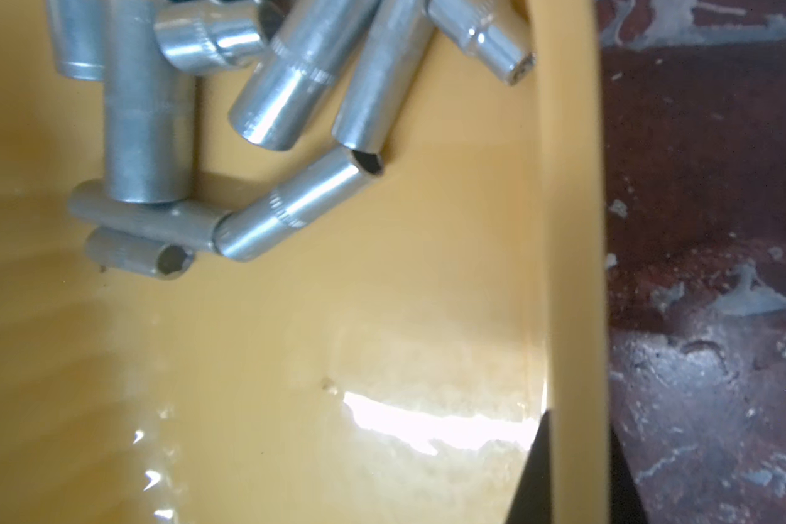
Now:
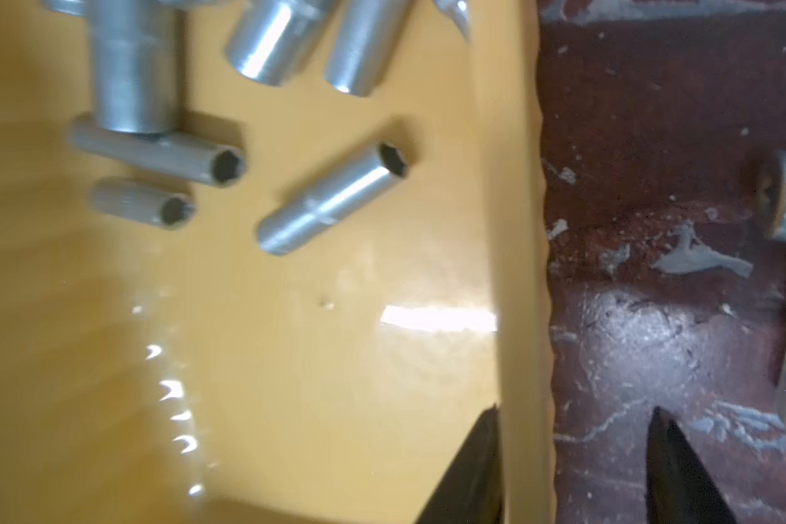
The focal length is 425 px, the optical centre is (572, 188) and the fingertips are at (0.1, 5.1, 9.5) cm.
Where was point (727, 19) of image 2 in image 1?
out of view
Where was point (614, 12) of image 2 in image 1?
[674, 37]
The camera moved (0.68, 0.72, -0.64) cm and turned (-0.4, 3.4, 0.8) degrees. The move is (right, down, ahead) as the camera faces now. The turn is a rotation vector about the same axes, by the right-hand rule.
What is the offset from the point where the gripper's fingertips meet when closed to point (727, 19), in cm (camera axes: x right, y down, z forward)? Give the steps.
Match in image 1: out of view, so can't triangulate
Depth: about 10.2 cm
Right of the camera: about 3.7 cm
Down from the camera: about -3.8 cm
From the fingertips = (right, down, depth) - fingertips = (3.7, -3.8, 10.2) - (0.1, 5.1, 9.5) = (3.6, -8.9, 0.7) cm
Between the fingers? no
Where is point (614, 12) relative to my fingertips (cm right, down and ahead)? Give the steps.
Match in image 1: (674, 37)
Lens distortion: small
Without the rotation = (674, 37) rotated by (0.4, -3.4, -0.8) degrees = (646, 34)
Disparity in x = 646 - 614 = 32 px
Pixels from centre = 646 - 572 = 74 px
Depth = (focal length * move right - pixels from centre * move ahead) / disparity = (425 * 0.68 - 74 * (-0.64)) / 32 = (289 - (-47.36)) / 32 = 336.36 / 32 = 10.5 cm
Right of the camera: about 1.0 cm
Down from the camera: about -4.1 cm
From the fingertips = (right, down, depth) - fingertips = (1.0, -4.1, 10.5) - (0.1, 5.1, 9.5) = (0.9, -9.2, 1.0) cm
Between the fingers? no
